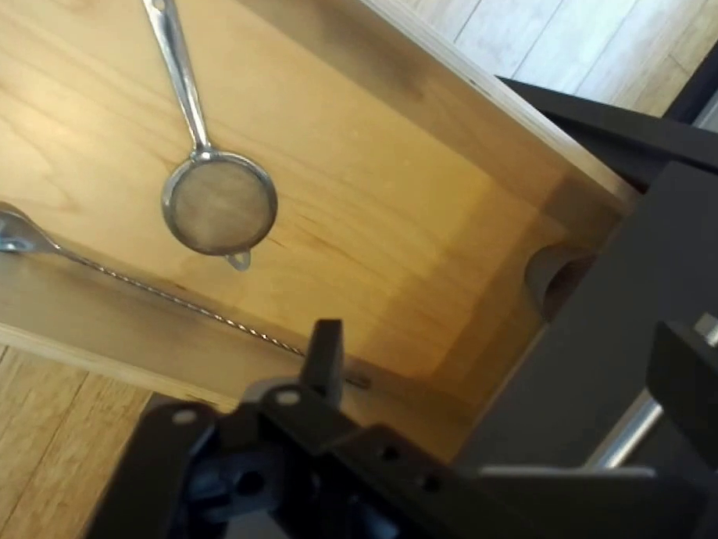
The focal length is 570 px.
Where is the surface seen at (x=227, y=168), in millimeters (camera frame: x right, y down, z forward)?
(-89, -69, 397)

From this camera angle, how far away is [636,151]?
0.395 metres

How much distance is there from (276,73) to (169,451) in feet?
1.073

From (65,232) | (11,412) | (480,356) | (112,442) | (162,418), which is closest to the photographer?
(162,418)

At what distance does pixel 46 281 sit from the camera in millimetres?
378

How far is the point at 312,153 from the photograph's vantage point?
1.348 ft

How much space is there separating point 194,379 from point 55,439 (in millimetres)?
1056

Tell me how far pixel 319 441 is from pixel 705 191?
1.027 feet

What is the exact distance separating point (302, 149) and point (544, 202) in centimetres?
21.2

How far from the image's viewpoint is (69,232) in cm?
39.0

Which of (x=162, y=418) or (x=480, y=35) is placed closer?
(x=162, y=418)

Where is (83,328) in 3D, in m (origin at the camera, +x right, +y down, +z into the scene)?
(-0.167, 0.036, 0.357)

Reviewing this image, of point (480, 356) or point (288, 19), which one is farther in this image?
point (480, 356)

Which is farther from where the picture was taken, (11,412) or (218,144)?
(11,412)

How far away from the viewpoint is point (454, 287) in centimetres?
49.2

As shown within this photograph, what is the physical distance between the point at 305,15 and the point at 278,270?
180 mm

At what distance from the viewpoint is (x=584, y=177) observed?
388mm

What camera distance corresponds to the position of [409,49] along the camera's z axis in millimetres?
343

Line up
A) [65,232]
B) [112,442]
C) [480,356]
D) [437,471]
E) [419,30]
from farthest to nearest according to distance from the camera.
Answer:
[112,442] > [480,356] > [65,232] > [419,30] > [437,471]

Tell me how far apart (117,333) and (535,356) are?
273 millimetres

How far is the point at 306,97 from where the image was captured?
39.4 cm

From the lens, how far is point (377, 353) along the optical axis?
499mm

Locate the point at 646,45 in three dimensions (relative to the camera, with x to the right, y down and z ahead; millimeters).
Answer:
(520, -404, 1015)
